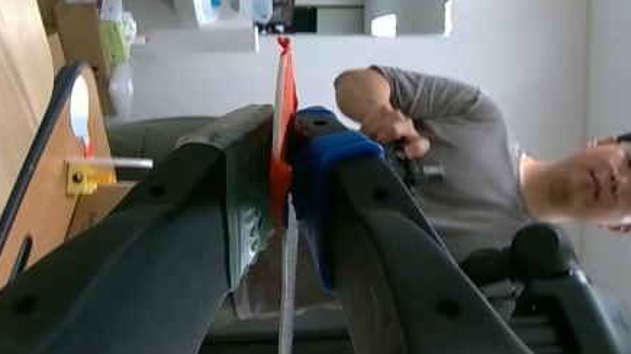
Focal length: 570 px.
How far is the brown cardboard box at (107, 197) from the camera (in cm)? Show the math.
Actual span ≈ 7.3 cm
Edge pixels: (72, 220), (131, 183)
Span in the image = √((131 - 72)² + (220 - 183)²) = 70 px
Depth = focal length · actual span / span in the image = 570 · 7.3 / 70 = 59.4 cm
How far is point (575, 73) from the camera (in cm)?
260.5
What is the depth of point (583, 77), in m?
2.612
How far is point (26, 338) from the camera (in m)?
0.055
